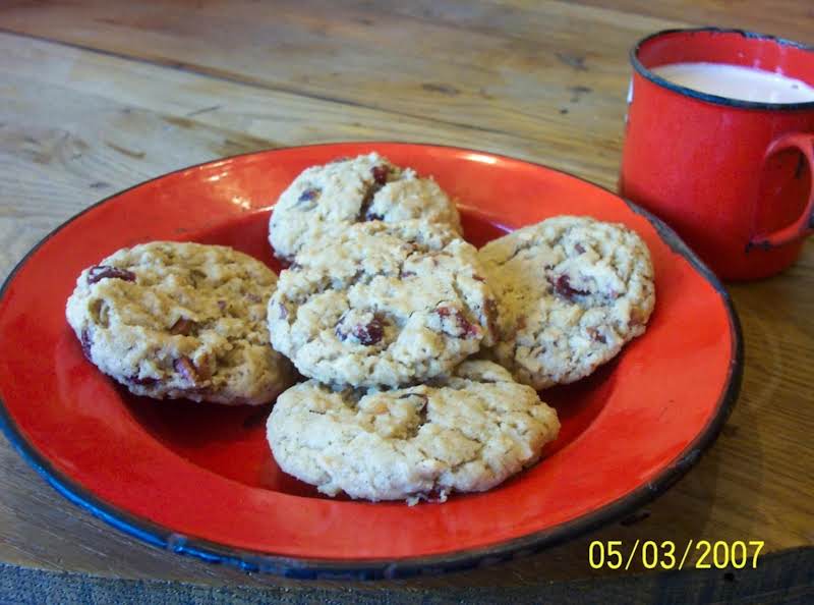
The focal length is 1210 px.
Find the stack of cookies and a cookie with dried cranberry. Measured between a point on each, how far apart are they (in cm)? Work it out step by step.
Stack of cookies: pixel (376, 329), depth ≈ 36.8 cm
Cookie with dried cranberry: pixel (411, 436), depth ≈ 34.4 cm
Difference in the image plane ≈ 3.2 cm
Depth difference = 36.8 - 34.4 = 2.4 cm
Distance = √(difference in the image plane² + depth difference²) = √(3.2² + 2.4²) = 4.0 cm
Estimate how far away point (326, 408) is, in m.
0.358
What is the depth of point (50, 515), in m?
0.361
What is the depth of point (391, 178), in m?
0.446
